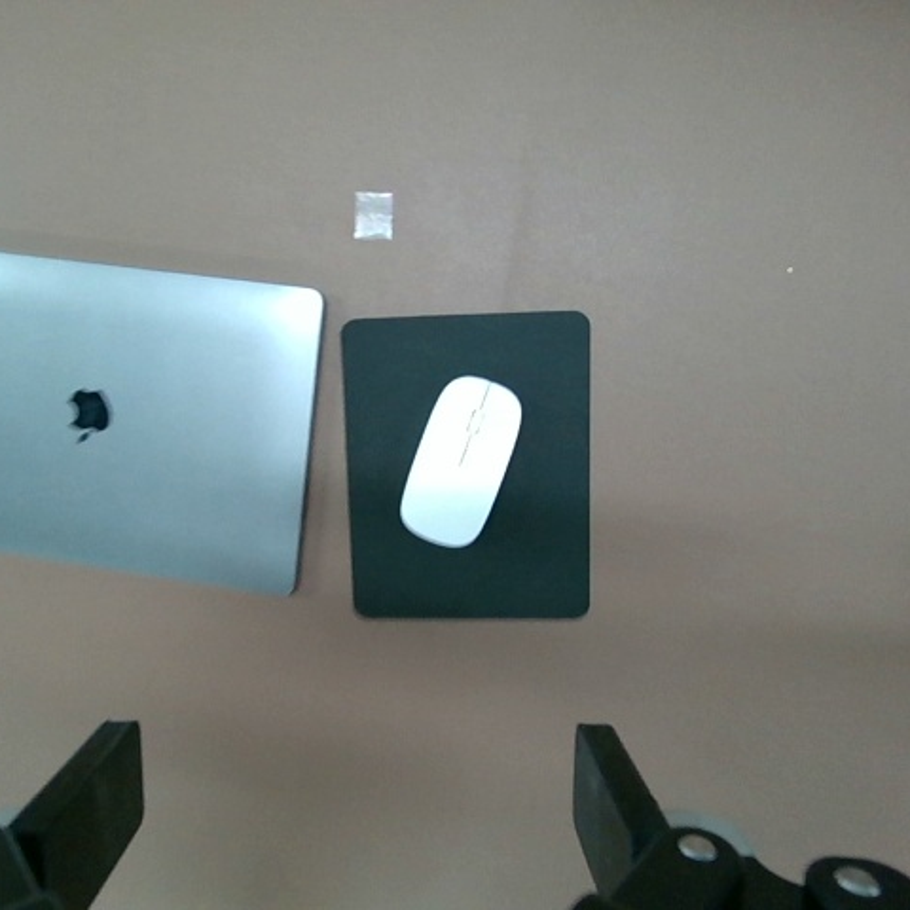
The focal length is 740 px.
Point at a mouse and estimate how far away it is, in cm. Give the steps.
Pixel: (461, 463)
Opposite edges: (430, 543), (491, 381)
Span in the image = √((491 − 430)² + (543 − 381)²) = 173 px
Real span ≈ 11.6 cm
Distance from the camera = focal length × real span ÷ span in the image = 740 × 11.6 ÷ 173 = 49.6 cm
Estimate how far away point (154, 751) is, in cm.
55.0
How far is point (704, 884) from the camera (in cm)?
9.6
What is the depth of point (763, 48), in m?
0.436
